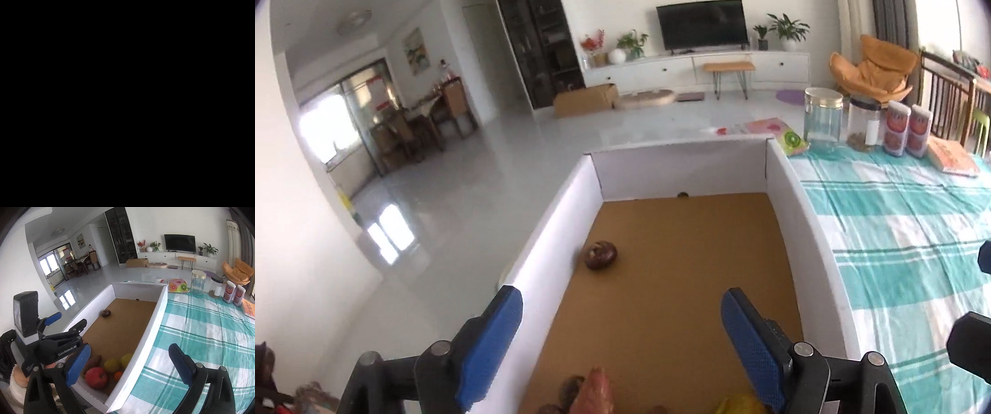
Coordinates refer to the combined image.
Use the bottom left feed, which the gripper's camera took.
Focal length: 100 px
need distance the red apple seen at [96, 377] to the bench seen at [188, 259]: 8.8 feet
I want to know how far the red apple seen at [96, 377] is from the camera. 0.7 feet
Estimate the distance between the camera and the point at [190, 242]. 5.7 feet
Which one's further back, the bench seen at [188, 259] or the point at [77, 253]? the point at [77, 253]
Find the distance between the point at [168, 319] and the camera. 1.3 feet
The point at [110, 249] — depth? 13.1 feet
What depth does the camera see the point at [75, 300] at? 7.1 feet
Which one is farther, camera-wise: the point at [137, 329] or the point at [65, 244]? the point at [65, 244]
